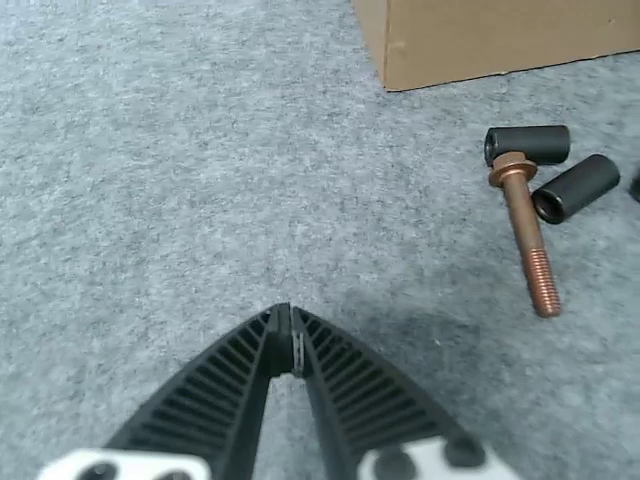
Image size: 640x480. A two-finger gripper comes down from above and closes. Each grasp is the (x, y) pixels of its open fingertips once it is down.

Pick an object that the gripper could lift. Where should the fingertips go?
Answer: [[499, 122], [576, 262]]

